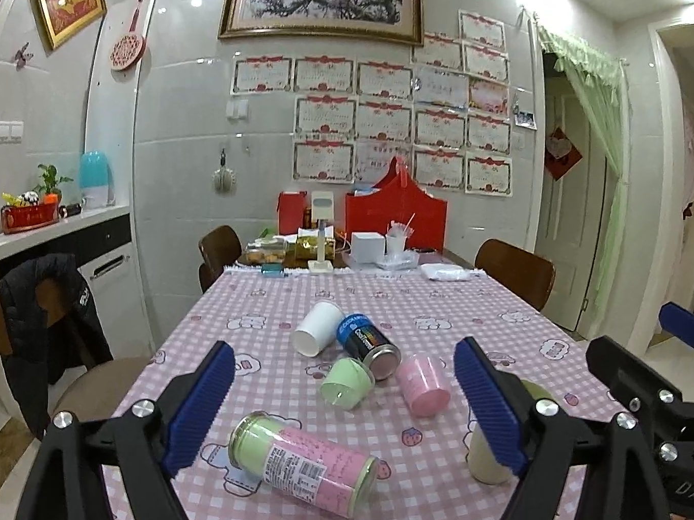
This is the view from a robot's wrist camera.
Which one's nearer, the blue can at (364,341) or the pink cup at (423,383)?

pink cup

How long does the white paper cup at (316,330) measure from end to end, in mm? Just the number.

102

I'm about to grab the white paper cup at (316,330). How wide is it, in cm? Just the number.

6.0

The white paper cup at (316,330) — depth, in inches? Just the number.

19.5

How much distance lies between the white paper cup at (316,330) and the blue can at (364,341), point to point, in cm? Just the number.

8.9

